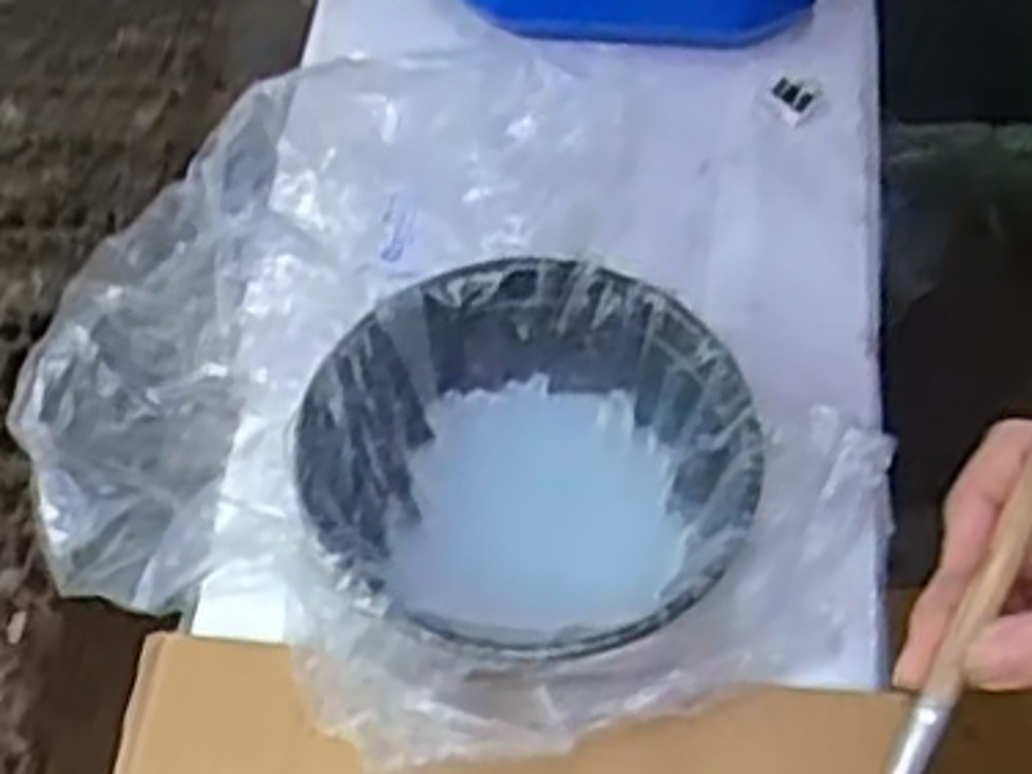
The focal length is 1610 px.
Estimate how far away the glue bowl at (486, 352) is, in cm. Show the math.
Endpoints: (292, 457), (764, 457)
Physical size ≈ 18.0 cm
Size in the image = 764 - 292 = 472 px
Distance from the camera = focal length × physical size / size in the image = 1610 × 18.0 / 472 = 61.4 cm
